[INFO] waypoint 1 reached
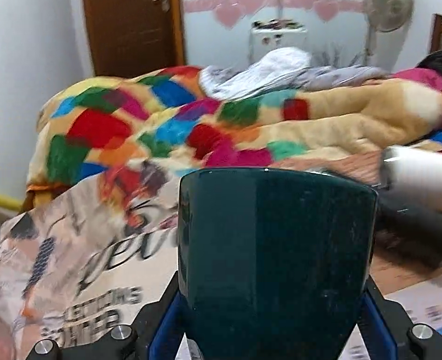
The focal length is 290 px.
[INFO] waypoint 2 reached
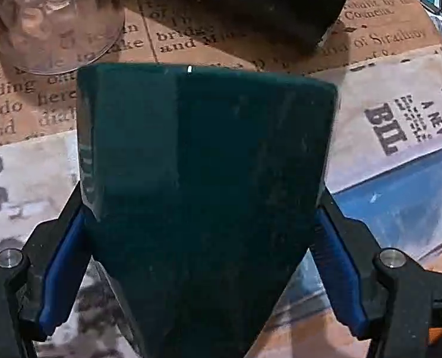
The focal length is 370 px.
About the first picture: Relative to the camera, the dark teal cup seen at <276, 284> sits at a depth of 2.8 inches.
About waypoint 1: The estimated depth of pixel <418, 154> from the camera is 12.2 inches.
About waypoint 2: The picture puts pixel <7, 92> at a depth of 6.0 inches.
